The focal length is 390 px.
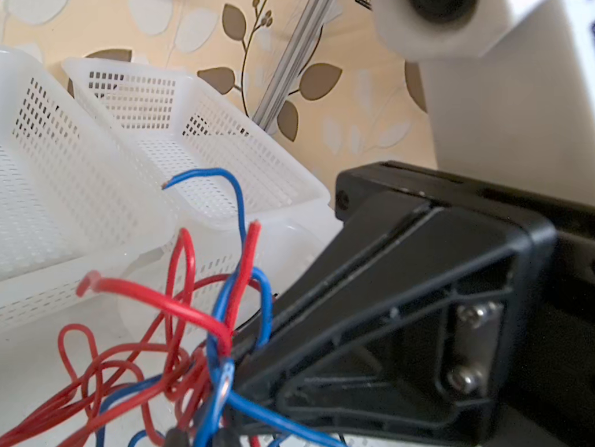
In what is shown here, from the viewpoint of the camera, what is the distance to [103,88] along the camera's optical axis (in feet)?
1.77

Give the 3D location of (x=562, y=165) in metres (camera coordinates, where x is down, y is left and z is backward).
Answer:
(-0.014, -0.065, -0.120)

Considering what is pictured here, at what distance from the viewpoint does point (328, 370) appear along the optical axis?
121 mm

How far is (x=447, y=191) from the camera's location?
0.13 meters

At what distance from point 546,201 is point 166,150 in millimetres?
597

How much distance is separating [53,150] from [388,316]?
0.45 meters

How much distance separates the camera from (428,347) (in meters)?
0.12

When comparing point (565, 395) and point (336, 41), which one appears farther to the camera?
point (336, 41)

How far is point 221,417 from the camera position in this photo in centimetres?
9.6

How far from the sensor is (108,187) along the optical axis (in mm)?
373

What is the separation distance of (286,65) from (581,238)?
0.81m

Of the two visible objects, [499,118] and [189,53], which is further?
[189,53]

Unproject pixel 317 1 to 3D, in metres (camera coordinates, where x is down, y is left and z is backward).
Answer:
(-0.408, -0.029, -0.803)

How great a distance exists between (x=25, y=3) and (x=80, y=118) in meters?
0.17

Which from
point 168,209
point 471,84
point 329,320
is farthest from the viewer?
point 168,209

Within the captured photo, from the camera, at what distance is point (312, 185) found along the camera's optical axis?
56.8 cm

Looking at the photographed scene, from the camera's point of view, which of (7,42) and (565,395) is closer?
(565,395)

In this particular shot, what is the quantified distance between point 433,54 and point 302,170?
47.2cm

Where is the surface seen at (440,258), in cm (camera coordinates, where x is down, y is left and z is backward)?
(0.8, -3.4, -10.9)

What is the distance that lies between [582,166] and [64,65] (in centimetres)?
54.2

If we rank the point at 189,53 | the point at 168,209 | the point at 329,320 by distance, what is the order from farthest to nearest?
the point at 189,53, the point at 168,209, the point at 329,320

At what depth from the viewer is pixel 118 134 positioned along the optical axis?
399 millimetres

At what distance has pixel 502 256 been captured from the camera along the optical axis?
0.11 meters
